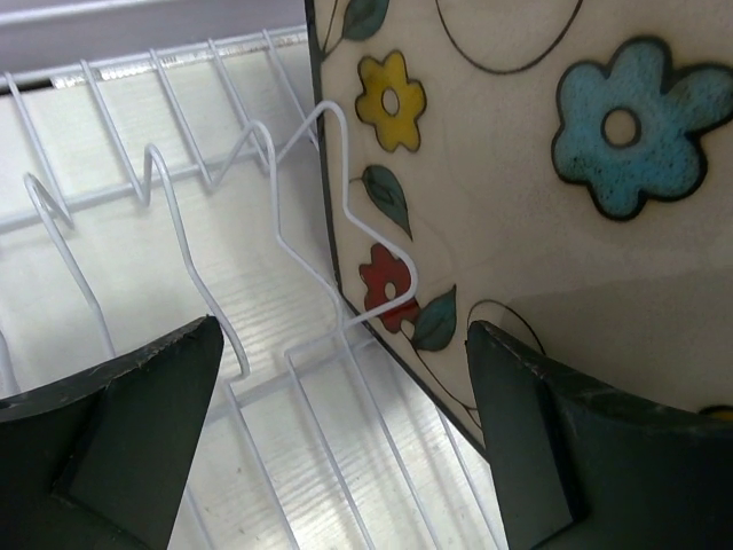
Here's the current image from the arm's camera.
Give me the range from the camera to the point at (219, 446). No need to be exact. 21 centimetres
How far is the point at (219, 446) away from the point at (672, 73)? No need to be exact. 21 centimetres
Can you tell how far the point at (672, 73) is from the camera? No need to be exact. 8 centimetres
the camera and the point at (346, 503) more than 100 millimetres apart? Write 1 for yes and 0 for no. 1
